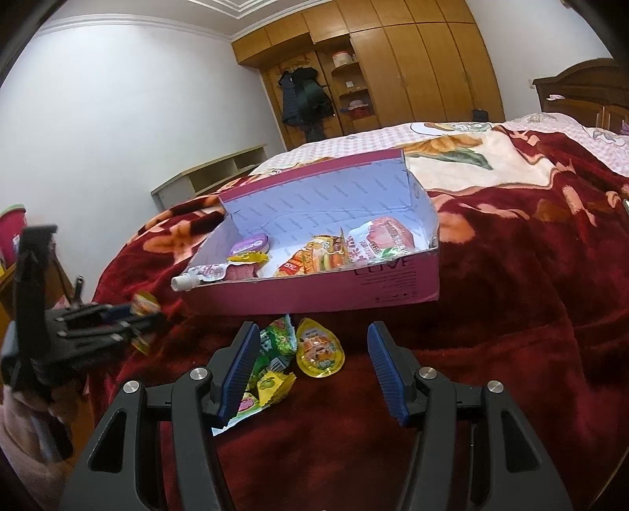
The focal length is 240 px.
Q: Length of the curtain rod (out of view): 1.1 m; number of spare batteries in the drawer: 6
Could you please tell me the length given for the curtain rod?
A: 1.1 m
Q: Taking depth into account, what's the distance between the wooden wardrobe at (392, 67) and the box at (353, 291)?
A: 2910 millimetres
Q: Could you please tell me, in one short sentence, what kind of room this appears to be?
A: It appears to be a bedroom.
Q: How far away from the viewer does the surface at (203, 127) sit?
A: 1811 millimetres
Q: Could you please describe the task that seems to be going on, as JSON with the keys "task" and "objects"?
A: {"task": "moving small packaged items into or out of an open box", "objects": ["open box", "small colourful packets"]}
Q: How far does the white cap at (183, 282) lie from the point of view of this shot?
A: 213 millimetres
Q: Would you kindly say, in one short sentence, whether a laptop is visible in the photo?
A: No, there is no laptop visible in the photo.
